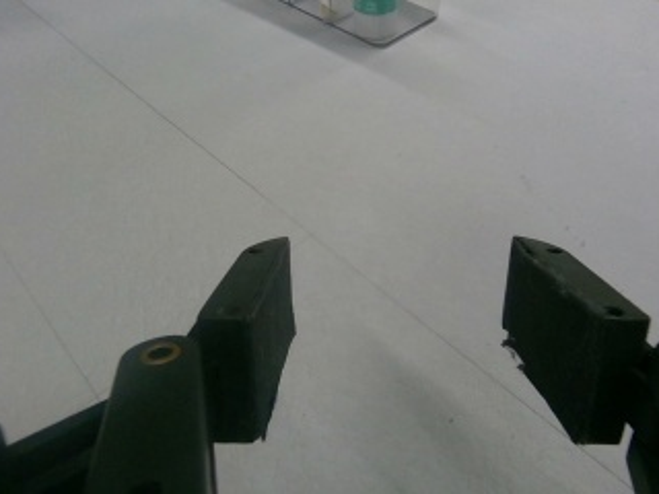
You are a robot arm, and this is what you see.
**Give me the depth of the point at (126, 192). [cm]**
About 20.5 centimetres

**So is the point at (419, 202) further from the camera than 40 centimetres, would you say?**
Nope

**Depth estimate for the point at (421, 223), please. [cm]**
About 18.2 centimetres

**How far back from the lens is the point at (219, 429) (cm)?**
About 7.4 centimetres

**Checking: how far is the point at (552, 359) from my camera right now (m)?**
About 0.079 metres

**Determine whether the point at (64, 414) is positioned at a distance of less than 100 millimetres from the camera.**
Nope

